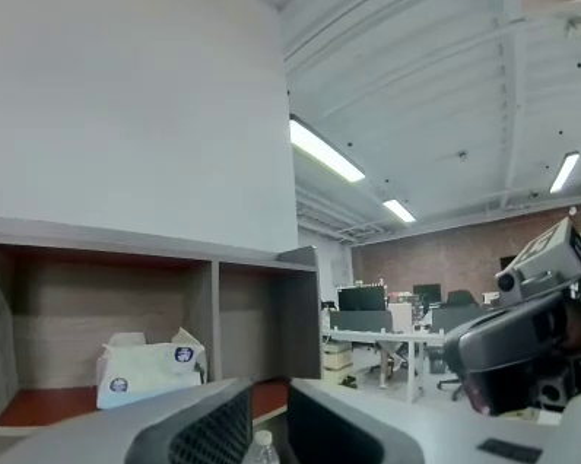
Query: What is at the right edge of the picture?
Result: It is part of a robot arm, in black and light grey.
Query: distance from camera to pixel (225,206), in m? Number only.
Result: 0.51
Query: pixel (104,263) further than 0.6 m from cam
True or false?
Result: false
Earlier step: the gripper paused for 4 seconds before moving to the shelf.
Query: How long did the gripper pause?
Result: The gripper paused for 4 seconds.
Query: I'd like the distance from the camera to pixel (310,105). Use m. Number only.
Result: 2.04
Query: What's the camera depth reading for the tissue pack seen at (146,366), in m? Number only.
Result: 0.21
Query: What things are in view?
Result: There is a shelf holding a crumpled soft pack, a bottle, gripper jaws, a robot arm, desks, monitors, chairs and ceiling lights.
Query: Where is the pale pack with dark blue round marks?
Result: In the left shelf compartment.
